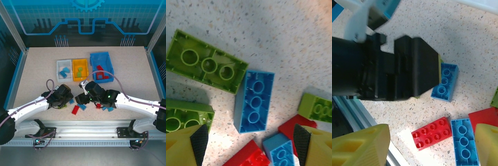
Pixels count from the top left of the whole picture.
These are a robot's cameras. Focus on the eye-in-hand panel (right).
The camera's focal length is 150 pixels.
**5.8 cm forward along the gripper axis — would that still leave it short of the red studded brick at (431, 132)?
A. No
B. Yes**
B.

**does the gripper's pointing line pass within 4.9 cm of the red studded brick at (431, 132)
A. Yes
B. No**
B.

